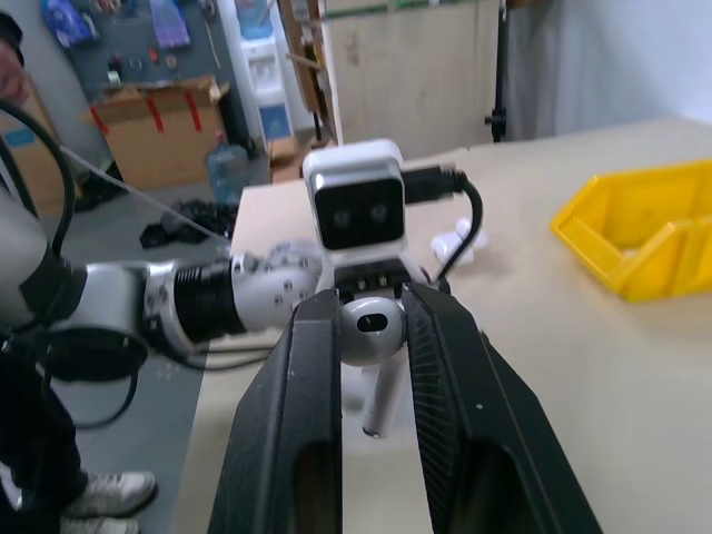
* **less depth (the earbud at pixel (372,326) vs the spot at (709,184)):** the earbud at pixel (372,326)
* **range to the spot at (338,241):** 19.8 cm
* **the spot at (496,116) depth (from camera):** 107.3 cm
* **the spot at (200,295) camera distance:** 28.3 cm
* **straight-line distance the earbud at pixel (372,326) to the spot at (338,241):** 10.3 cm
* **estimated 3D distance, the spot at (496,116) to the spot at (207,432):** 102.0 cm
